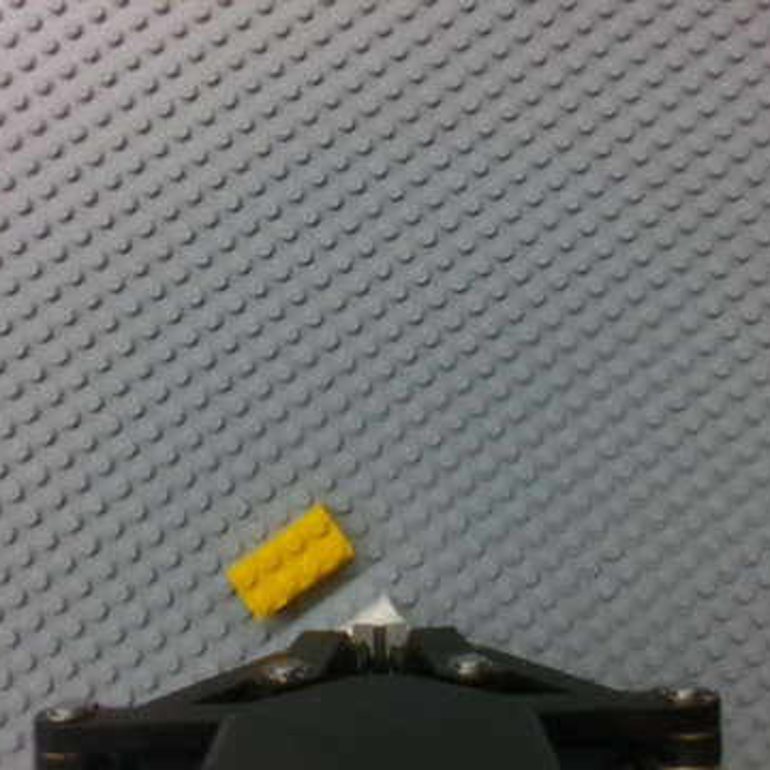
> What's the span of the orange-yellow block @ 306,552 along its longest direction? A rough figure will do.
3 cm
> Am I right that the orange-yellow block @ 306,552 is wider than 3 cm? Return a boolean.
false
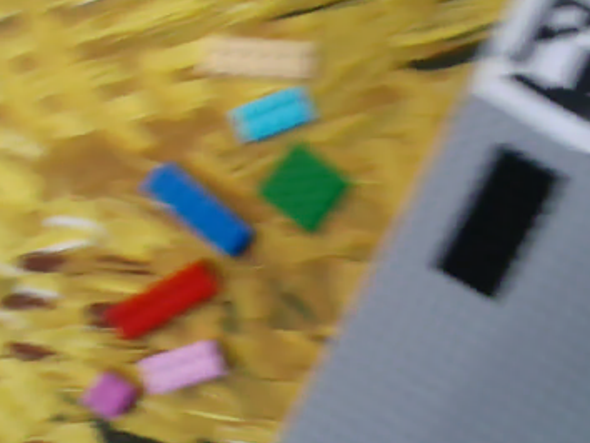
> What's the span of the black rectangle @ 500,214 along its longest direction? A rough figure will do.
6 cm
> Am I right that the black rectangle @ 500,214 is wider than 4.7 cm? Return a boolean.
false
